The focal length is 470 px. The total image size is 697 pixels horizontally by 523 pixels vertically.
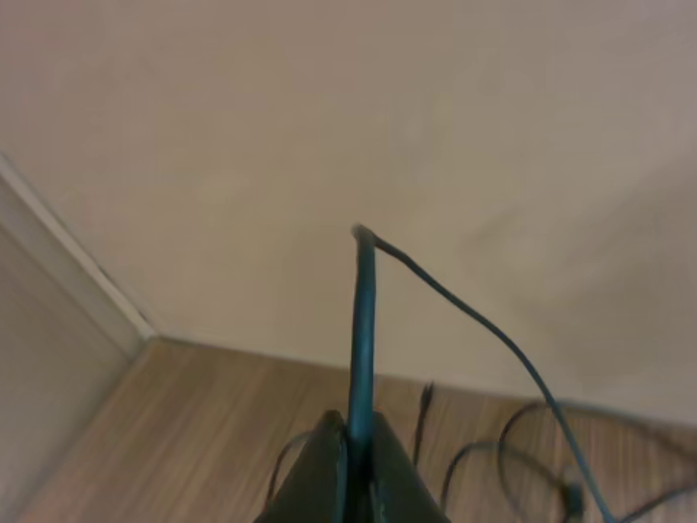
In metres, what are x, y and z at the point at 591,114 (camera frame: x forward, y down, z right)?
(0.216, -0.069, 0.113)

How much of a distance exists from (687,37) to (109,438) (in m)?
0.609

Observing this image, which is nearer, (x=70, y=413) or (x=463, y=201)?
(x=463, y=201)

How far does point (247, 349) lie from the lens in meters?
0.556

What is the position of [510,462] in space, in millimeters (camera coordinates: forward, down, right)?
(392, 169, 136)

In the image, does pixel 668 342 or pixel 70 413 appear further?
pixel 70 413

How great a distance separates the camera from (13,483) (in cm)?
49.1

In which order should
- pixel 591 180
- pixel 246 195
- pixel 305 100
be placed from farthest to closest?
pixel 246 195, pixel 305 100, pixel 591 180

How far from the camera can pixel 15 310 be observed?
482mm

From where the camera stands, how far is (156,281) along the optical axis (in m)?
0.506

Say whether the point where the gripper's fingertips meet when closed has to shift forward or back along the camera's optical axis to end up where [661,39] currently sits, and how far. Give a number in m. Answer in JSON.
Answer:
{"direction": "forward", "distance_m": 0.090}

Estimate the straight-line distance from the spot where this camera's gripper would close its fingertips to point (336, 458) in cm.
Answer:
2.5

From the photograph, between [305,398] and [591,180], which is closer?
[591,180]

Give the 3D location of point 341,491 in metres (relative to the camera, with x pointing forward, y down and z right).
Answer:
(0.065, 0.032, -0.001)

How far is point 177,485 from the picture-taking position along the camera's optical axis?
467mm

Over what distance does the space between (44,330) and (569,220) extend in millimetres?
524

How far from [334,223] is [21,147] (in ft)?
0.935

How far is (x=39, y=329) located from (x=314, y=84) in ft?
1.418

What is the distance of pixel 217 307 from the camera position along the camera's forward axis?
505 millimetres

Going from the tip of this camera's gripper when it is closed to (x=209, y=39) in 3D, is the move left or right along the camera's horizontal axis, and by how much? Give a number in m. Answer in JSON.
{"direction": "left", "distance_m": 0.077}

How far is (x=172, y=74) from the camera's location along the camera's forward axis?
11.26 inches

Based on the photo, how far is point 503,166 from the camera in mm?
254

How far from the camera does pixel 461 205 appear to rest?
284mm

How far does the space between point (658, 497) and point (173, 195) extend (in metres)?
0.436

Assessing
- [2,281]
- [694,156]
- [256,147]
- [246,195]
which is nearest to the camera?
[694,156]

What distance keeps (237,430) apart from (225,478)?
4.9 centimetres

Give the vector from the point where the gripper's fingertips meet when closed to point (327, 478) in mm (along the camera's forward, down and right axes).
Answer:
(-30, -5, -4)
